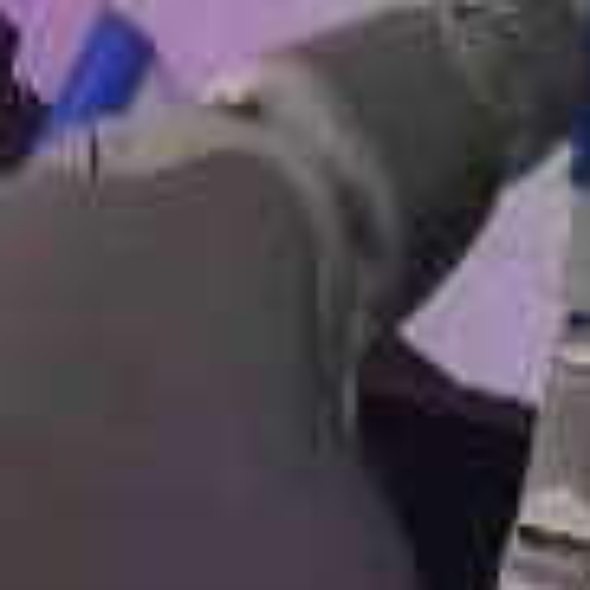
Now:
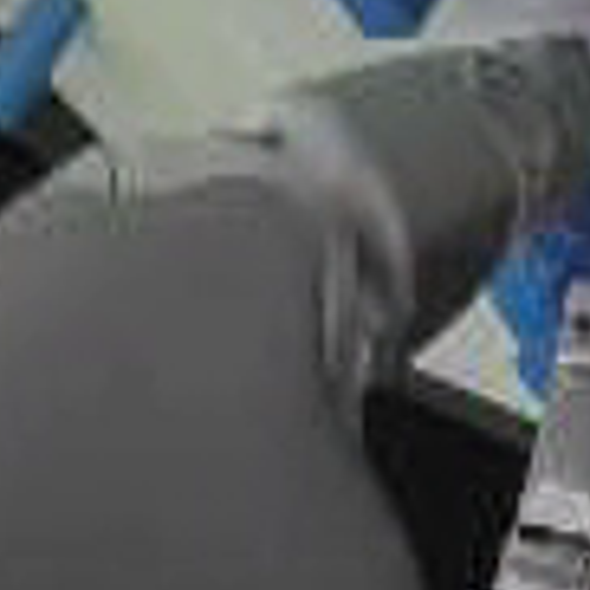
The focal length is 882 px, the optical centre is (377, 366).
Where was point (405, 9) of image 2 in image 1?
out of view
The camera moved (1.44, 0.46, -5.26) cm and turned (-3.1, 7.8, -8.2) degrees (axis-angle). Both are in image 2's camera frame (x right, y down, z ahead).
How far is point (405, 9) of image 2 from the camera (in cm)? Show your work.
In image 1: out of view, so can't triangulate
Estimated depth ≈ 11.0 cm
